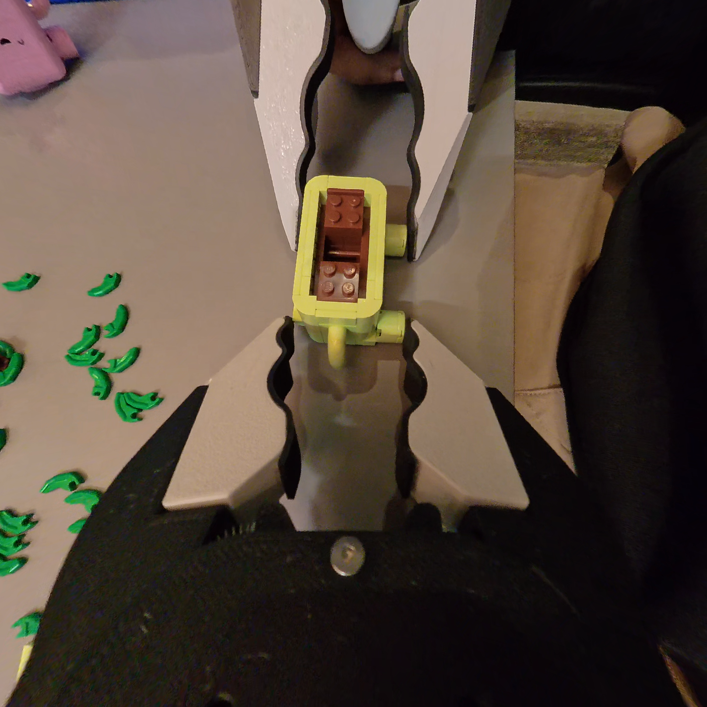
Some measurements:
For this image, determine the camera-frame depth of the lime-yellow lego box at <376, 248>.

4.8 in

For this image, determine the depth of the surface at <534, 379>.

6.6 in

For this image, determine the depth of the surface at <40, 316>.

6.6 in

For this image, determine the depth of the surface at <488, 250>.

6.5 in

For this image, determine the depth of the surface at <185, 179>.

7.3 in

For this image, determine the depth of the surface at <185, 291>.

6.6 in

